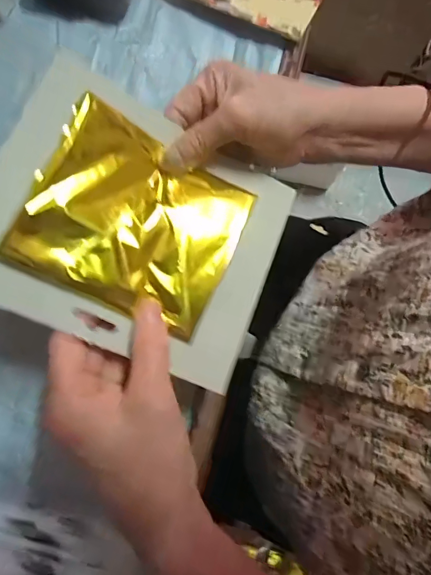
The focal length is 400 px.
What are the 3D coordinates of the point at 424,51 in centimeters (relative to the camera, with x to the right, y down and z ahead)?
(48.3, -54.3, 88.2)

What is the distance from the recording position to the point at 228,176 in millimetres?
306

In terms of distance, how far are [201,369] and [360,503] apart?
0.399ft

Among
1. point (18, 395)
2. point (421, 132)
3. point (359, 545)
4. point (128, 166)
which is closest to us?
point (359, 545)

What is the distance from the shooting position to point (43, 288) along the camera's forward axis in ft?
0.835

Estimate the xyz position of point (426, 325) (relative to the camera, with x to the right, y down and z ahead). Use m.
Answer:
(0.128, 0.023, 0.242)

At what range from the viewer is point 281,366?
0.385m

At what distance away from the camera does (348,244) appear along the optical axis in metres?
0.424

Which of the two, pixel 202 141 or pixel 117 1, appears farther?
pixel 117 1

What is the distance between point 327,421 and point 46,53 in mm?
433

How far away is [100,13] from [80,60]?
59 millimetres

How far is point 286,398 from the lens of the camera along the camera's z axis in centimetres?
37.0

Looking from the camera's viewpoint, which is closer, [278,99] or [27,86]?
[278,99]

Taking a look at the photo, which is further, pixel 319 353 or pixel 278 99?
pixel 319 353

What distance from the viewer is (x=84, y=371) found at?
0.254 metres

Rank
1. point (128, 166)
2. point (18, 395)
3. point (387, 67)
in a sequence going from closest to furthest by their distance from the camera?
point (128, 166) → point (18, 395) → point (387, 67)

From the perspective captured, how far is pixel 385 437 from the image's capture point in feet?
0.766

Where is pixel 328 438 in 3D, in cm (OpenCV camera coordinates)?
(8.0, 10.7, 29.1)

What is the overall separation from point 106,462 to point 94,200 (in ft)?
0.511

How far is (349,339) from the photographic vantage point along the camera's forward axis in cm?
30.7

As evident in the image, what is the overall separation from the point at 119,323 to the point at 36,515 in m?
0.185

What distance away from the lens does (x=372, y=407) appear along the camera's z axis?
0.251 m

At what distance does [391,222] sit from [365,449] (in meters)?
0.264
